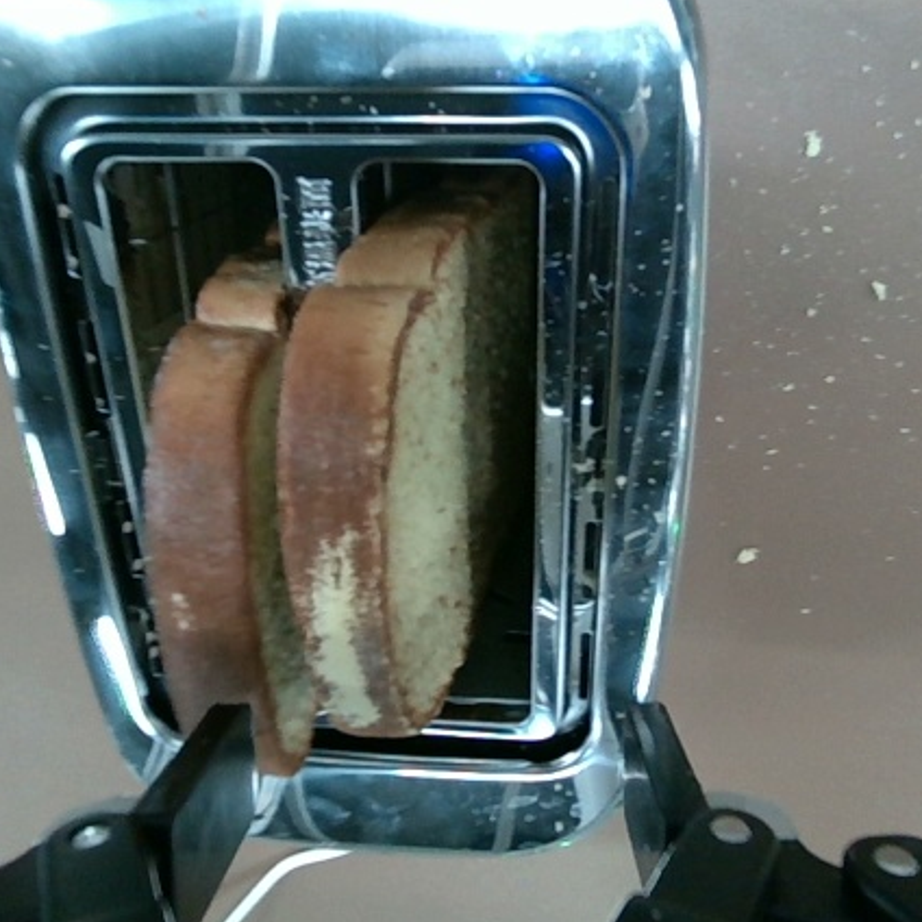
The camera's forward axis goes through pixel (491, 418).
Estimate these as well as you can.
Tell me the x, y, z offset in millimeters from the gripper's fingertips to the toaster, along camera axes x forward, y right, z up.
[-10, -46, 126]
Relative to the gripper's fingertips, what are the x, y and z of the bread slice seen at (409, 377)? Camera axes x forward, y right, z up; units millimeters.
[-20, -4, 69]
